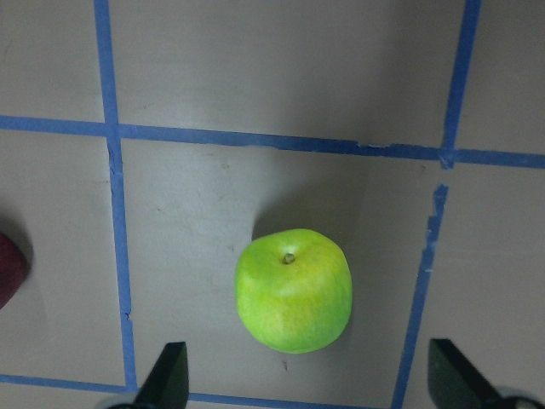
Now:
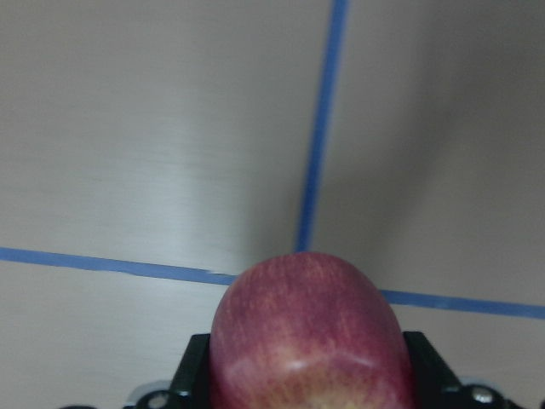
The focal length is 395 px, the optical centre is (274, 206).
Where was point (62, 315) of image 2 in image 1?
[200, 195]
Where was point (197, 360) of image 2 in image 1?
on the gripper
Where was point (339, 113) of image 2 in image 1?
out of view
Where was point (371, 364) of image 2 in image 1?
out of view
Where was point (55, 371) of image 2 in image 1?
[191, 253]
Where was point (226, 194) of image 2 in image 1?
[379, 56]
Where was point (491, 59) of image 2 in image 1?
out of view
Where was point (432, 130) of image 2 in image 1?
out of view
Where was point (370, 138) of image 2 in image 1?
out of view
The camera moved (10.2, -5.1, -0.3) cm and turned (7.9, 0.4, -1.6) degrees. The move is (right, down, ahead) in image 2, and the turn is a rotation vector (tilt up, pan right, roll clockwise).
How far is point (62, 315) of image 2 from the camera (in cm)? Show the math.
Match in image 1: (200, 195)
Lens distortion: small
Without the rotation = (200, 195) rotated by (-7.9, -0.4, 1.6) degrees = (196, 248)
Parallax in x = 196 - 62 = 134 px
Pixels from centre = 196 - 274 = -78 px
Depth = (focal length * move right - pixels from centre * move ahead) / parallax = (395 * 10.2 - (-78) * (-0.3)) / 134 = (4029 - 23.4) / 134 = 4005.6 / 134 = 29.9 cm
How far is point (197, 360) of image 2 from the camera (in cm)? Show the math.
Match in image 1: it moves with the camera, so can't triangulate
Estimated depth ≈ 13.0 cm
